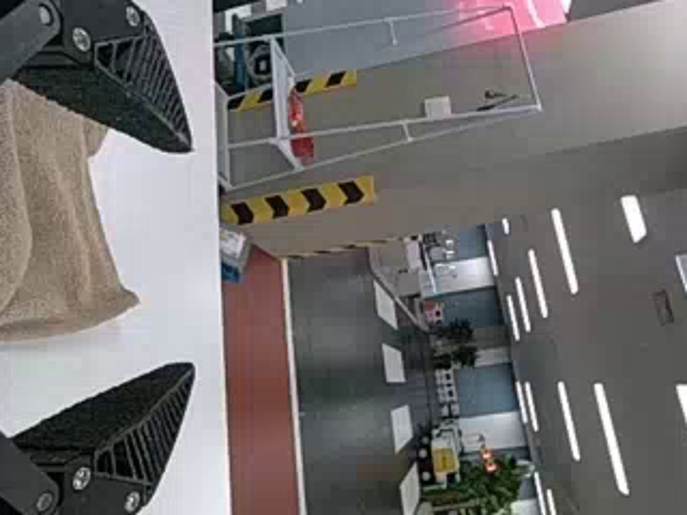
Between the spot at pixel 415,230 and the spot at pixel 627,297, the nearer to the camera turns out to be the spot at pixel 415,230.
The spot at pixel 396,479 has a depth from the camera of 5.79 m.
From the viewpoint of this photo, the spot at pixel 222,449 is 0.52 m away.
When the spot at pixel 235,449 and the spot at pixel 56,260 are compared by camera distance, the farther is the spot at pixel 235,449.
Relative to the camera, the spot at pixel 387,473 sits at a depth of 5.38 m.
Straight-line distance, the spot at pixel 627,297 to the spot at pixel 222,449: 4.61 m.
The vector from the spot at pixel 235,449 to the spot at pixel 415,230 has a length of 1.53 m.
